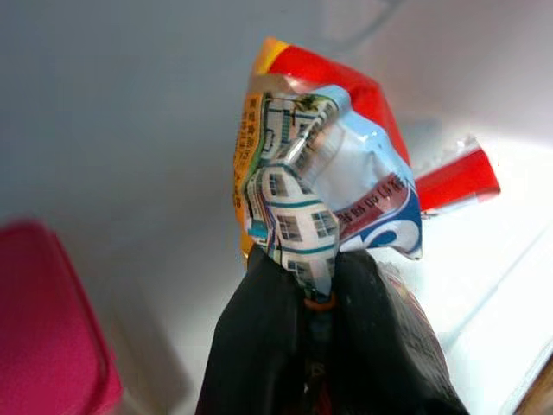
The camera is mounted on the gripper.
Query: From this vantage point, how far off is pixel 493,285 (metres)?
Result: 0.158 m
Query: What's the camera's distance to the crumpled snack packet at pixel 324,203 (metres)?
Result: 0.069 m
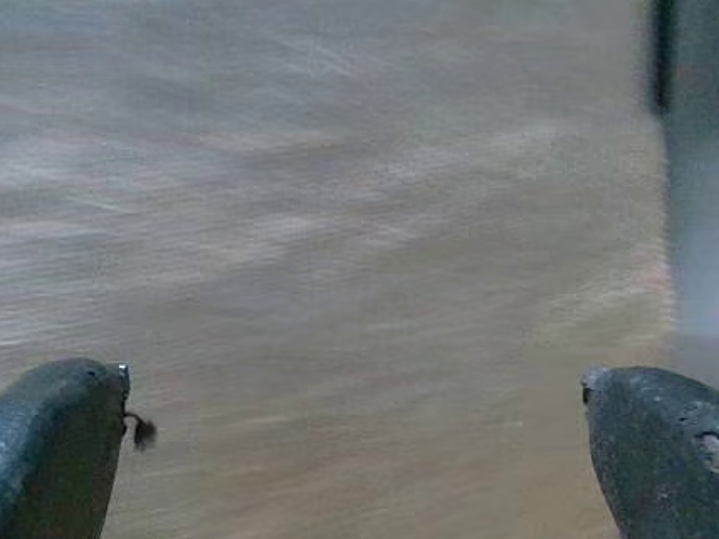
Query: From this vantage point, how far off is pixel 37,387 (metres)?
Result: 0.077 m
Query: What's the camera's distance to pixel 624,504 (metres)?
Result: 0.091 m
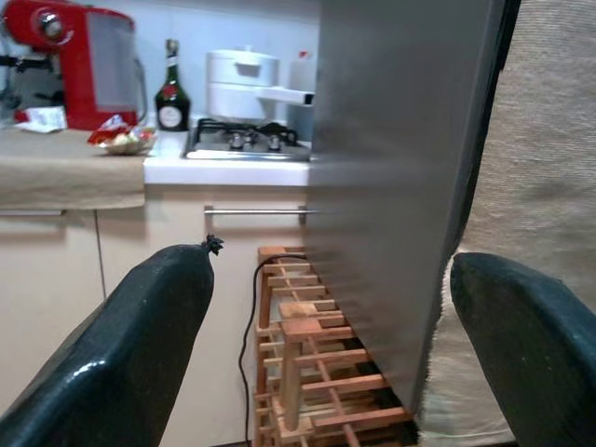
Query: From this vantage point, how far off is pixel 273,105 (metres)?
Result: 0.962 m
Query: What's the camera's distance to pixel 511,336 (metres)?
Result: 0.075 m
